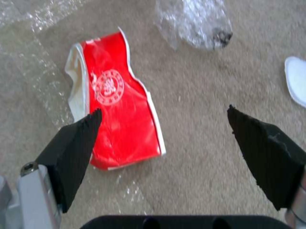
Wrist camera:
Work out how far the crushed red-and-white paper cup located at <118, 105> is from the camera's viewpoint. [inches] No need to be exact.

Roughly 8in from the viewpoint.

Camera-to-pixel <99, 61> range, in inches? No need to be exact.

8in from the camera.

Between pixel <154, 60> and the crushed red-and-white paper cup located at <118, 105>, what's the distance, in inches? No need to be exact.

I'd say 4in.

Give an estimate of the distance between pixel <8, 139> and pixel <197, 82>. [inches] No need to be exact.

Around 11in, point to point.

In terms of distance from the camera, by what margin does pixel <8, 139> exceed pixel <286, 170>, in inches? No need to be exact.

By about 5in.

